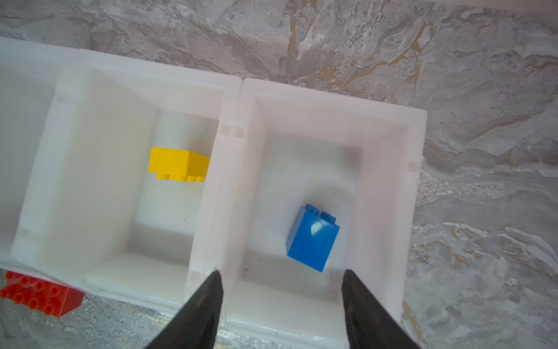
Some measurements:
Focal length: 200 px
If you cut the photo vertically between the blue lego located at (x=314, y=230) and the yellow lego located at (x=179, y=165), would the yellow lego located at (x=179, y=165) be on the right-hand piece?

no

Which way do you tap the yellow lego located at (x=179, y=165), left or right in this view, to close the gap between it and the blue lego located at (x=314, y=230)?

right

